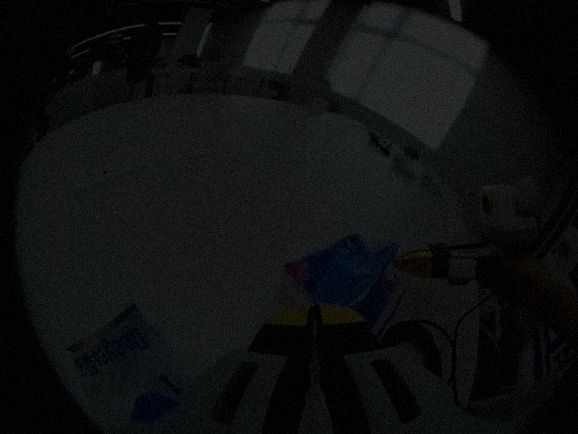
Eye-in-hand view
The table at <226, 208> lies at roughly 210 mm from the camera.
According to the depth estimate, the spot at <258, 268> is 173 mm from the camera.
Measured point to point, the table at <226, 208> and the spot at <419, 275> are 230 mm apart.
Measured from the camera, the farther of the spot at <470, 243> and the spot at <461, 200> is the spot at <461, 200>.
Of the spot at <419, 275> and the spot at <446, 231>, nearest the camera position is the spot at <419, 275>.
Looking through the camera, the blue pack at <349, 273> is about 174 mm away.
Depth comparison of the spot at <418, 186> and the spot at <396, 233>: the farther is the spot at <418, 186>.
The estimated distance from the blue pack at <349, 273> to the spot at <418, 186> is 664 mm.
